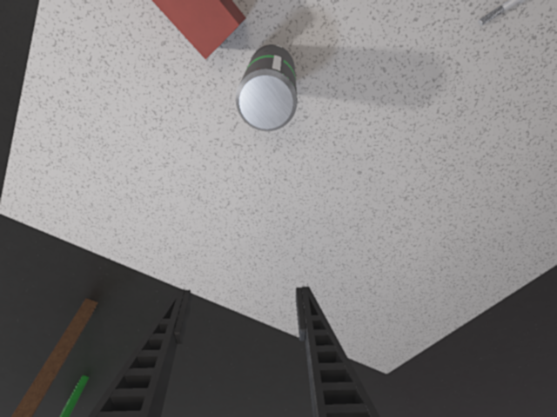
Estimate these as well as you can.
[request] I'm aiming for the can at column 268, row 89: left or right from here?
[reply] right
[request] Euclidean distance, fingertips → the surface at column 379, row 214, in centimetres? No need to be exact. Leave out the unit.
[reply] 41
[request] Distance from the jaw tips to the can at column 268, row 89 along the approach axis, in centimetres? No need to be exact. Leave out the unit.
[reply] 19
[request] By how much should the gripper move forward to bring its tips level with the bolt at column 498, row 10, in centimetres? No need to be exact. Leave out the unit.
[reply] 31
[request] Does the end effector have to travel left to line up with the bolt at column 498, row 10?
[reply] nope
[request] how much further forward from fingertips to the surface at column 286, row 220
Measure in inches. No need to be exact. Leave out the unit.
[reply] 13
